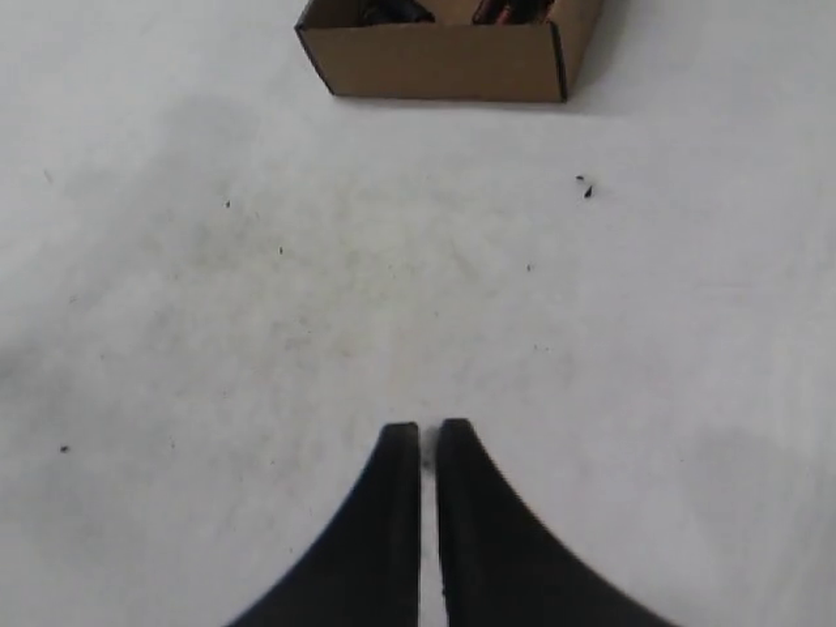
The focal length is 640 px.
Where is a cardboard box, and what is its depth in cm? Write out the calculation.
Pixel: (448, 59)
Edges: (306, 50), (584, 50)
Span in the image = 584 − 306 = 278 px
Physical span ≈ 15.1 cm
Distance from the camera = focal length × physical span ÷ span in the image = 640 × 15.1 ÷ 278 = 34.8 cm
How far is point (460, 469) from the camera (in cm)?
10.0
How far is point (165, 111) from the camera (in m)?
0.44
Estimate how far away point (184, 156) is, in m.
0.41
